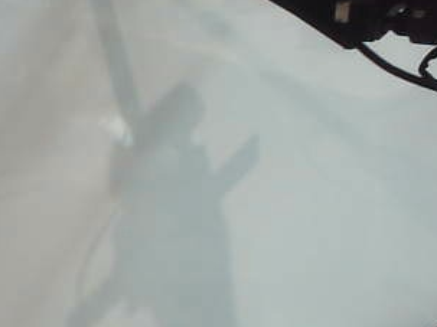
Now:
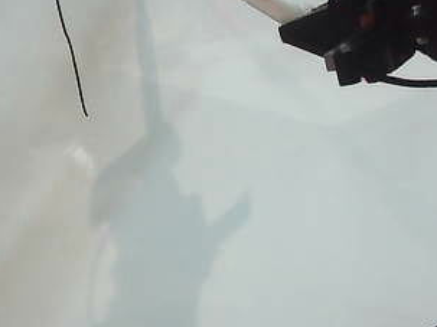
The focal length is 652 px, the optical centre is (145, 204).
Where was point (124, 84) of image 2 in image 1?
[166, 50]
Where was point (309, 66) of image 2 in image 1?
hidden
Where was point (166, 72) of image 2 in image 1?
[209, 39]
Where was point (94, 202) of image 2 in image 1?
[133, 170]
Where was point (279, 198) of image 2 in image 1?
[321, 170]
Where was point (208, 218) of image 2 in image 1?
[247, 189]
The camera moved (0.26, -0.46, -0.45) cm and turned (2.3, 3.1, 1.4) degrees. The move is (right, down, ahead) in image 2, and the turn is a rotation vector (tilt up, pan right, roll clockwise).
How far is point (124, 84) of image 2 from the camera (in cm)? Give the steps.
Match in image 1: (166, 50)
Lens distortion: small
With the camera's turn undone = (166, 50) rotated by (-2.3, -3.1, -1.4) degrees = (127, 77)
Shift in y = 77 - 84 = -7 px, too small to triangulate
Estimated depth ≈ 53.2 cm
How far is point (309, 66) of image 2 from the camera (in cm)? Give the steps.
Match in image 1: hidden, so can't triangulate
Estimated depth ≈ 62.2 cm
